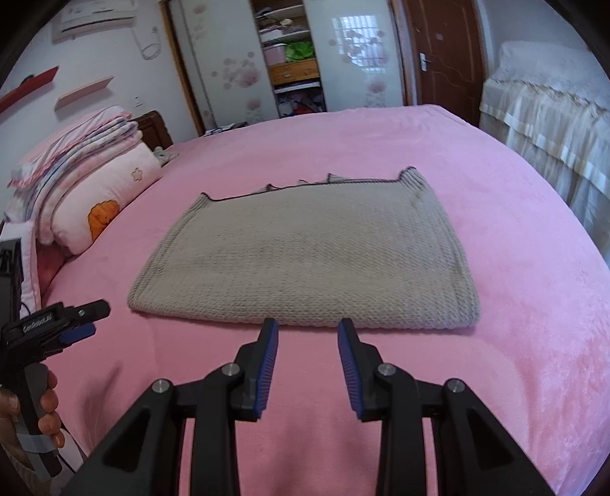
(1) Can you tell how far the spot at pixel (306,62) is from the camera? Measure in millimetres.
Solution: The camera is 1635 mm from the spot at pixel (306,62).
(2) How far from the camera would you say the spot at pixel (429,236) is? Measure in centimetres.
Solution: It's roughly 29.7 cm from the lens.
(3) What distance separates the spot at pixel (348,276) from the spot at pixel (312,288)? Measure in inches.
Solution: Looks like 1.8 in.
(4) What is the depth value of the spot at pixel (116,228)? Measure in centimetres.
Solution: Depth: 66.1 cm.
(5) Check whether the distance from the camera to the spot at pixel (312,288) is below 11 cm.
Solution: no
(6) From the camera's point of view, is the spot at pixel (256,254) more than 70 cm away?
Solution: no
